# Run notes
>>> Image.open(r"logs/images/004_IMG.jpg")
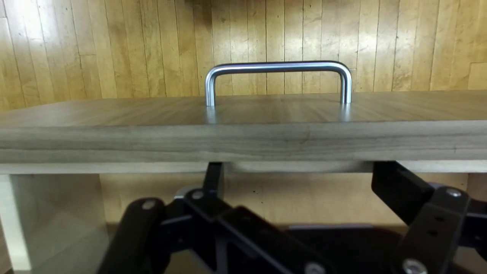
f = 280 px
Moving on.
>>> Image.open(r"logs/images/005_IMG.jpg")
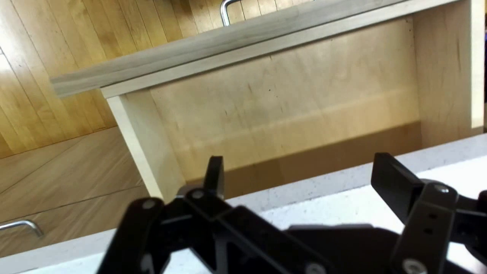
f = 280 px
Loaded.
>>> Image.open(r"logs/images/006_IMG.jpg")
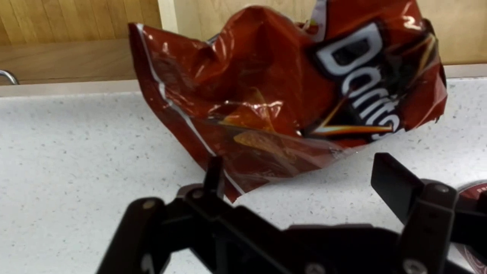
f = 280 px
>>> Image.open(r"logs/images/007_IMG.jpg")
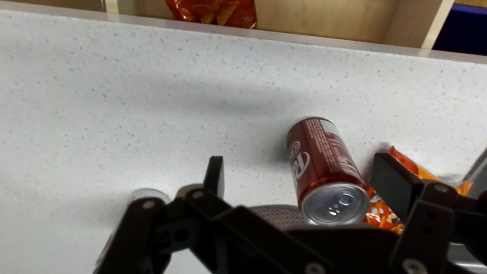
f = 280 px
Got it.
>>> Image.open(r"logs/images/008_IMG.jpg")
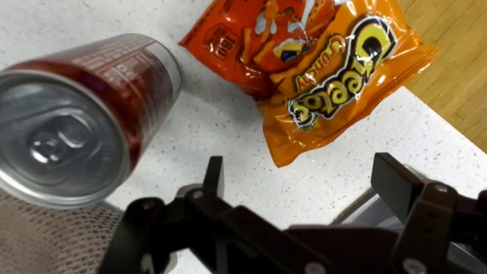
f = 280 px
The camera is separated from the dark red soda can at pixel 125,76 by 11 cm.
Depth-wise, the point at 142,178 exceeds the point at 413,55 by 6 cm.
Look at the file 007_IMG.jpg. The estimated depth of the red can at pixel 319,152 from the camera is 24 cm.
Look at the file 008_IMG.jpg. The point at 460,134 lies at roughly 22 cm from the camera.
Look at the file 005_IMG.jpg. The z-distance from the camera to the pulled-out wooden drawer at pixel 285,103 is 37 cm.
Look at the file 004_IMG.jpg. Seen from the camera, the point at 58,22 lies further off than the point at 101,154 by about 78 cm.
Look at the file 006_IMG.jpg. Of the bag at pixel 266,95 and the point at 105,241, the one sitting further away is the point at 105,241.
